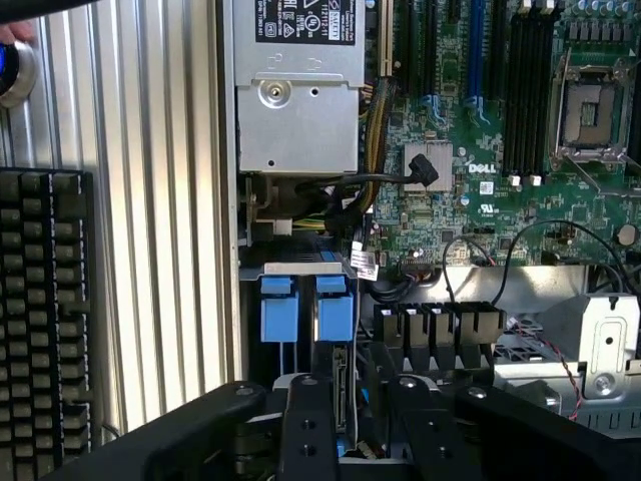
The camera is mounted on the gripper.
- Who's farther from the camera here, the keyboard located at column 41, row 321 or the disk located at column 344, row 394?
- the keyboard
- How far is it from the keyboard located at column 41, row 321 over to the disk located at column 344, row 394? Use centimetres. No need to be exact. Write numbers in words.
- twenty-eight centimetres
- From the camera's viewpoint, is the spot at pixel column 427, row 26 closer in than the spot at pixel column 161, row 351?
- yes
- Who is nearer to the camera, the spot at pixel column 312, row 271 or the spot at pixel column 79, row 152?
- the spot at pixel column 312, row 271
- Looking at this photo, what's the depth of the spot at pixel column 157, row 409? Use centimetres. No need to be exact. Write numbers in words.
- forty centimetres
- the spot at pixel column 323, row 238 further than 53 centimetres from cam
- no
- Range to the spot at pixel column 94, row 272? Use centimetres. No need to be exact. Write numbers in words.
- thirty-seven centimetres
